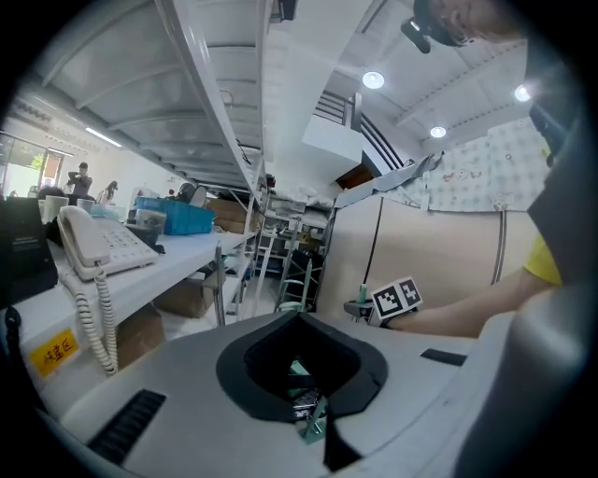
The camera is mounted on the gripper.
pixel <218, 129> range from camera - 32.1 centimeters
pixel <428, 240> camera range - 66.5 centimeters
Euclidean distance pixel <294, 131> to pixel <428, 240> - 204.1 centimeters
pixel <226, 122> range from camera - 32.9 centimeters
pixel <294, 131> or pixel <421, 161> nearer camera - Pixel <421, 161>
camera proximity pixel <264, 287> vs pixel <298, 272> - Pixel <298, 272>
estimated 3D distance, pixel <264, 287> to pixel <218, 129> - 265.5 centimeters
